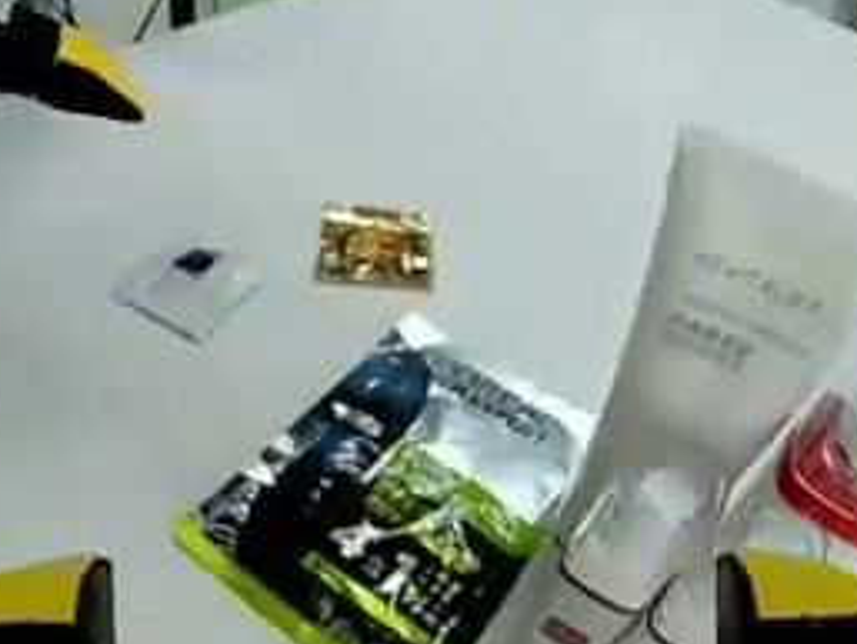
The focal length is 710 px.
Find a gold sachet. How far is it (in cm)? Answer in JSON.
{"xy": [368, 245], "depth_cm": 39.8}
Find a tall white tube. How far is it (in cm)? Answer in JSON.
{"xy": [728, 322], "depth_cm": 15.5}
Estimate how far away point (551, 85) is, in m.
0.583
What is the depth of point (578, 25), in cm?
70.3
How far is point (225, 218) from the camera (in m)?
0.404
